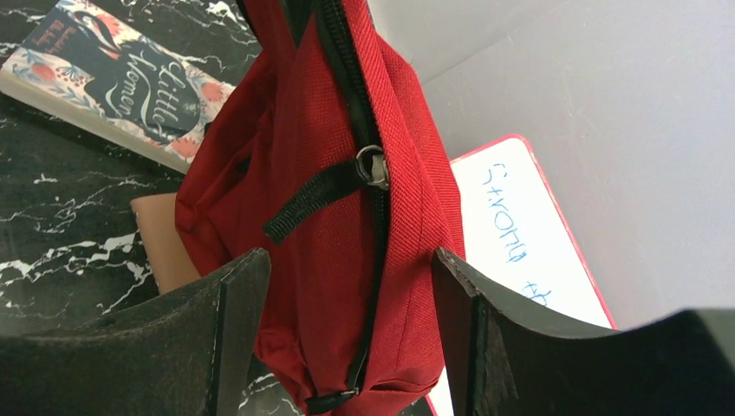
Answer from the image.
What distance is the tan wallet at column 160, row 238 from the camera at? It's 38.2 cm away.
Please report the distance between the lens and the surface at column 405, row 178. Depth: 13.4 cm.
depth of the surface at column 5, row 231 Roughly 31.7 cm.
